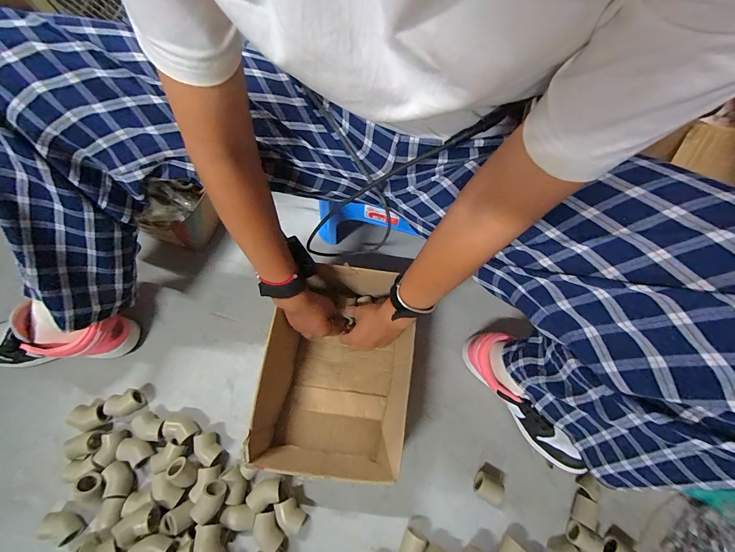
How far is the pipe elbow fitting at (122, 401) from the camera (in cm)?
55.6
